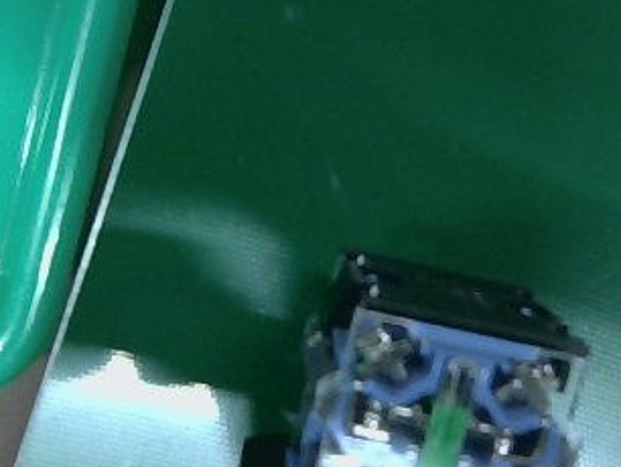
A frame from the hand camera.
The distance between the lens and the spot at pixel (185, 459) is 17 cm.
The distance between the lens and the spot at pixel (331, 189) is 16 cm.
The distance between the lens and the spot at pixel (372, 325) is 14 cm.
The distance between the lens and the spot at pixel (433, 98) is 15 cm.
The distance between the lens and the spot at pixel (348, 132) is 15 cm.
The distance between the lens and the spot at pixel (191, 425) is 17 cm.
